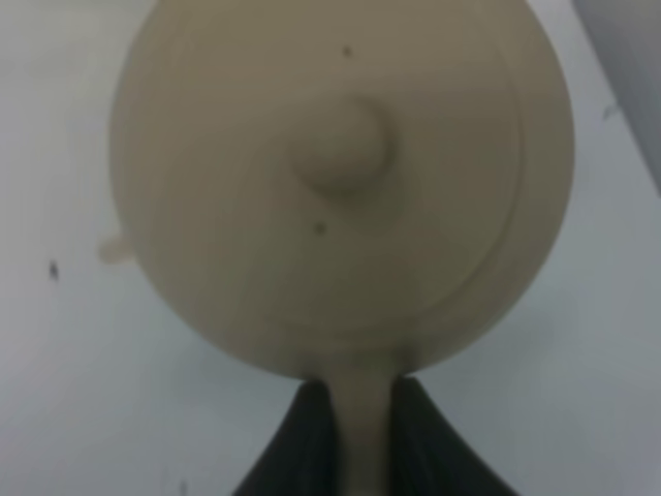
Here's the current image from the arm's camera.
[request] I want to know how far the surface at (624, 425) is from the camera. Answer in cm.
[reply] The depth is 32 cm.
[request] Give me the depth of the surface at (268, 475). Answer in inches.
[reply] Roughly 3 in from the viewpoint.
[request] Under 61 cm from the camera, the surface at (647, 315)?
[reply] yes
